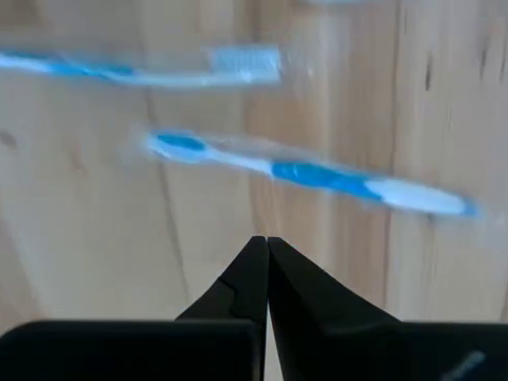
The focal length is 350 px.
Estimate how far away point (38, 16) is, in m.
0.16
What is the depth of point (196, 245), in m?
0.20
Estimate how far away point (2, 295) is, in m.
0.21
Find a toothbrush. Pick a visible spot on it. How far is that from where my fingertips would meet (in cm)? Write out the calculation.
Where the fingertips would meet: at (267, 250), depth ≈ 10.9 cm
Toothbrush: at (178, 146), depth ≈ 17.9 cm
Ahead = object depth − fingertip depth = 17.9 − 10.9 = 7.0 cm
Right of the fingertips ≈ -3.9 cm
Down from the fingertips ≈ -4.2 cm
Total distance = √(ahead² + right² + down²) = √(7.0² + (-3.9)² + (-4.2)²) = 9.0 cm
